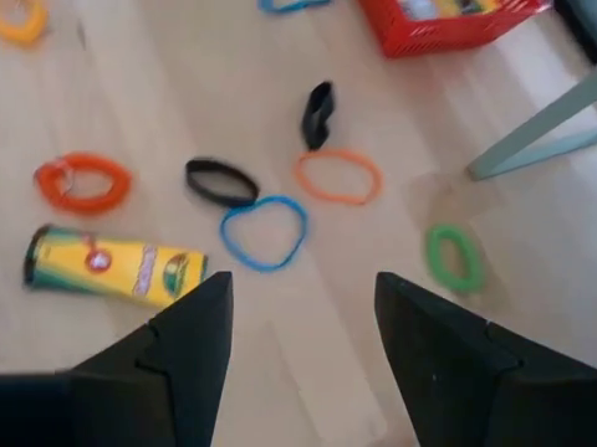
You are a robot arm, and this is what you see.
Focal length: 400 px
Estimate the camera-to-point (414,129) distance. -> About 14.1 in
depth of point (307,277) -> About 11.4 in
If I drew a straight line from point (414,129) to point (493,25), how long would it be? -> About 4.8 in
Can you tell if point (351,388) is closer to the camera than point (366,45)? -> Yes
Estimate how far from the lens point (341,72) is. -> About 14.0 in
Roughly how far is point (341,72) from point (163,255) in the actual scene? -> About 8.7 in
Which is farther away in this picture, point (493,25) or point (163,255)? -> Point (493,25)
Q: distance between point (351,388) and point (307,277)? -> About 3.1 in
